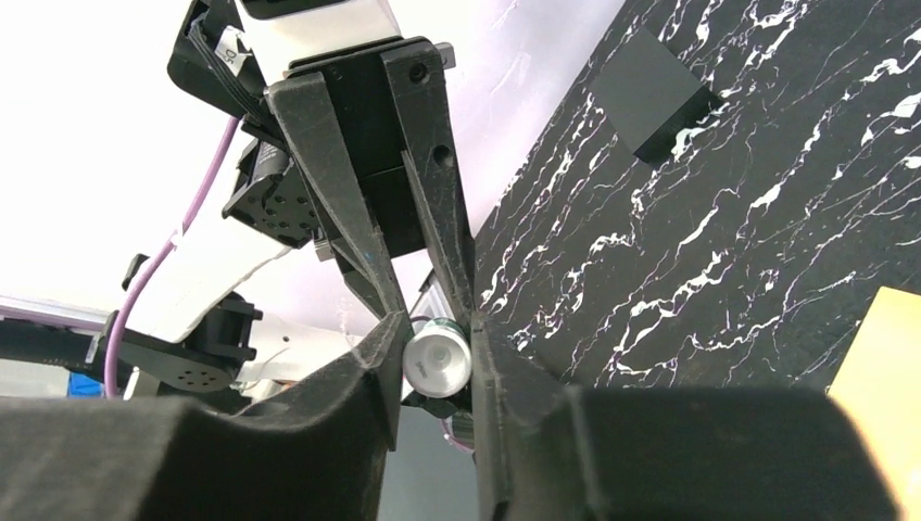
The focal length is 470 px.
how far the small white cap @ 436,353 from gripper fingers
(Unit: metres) 0.011 m.
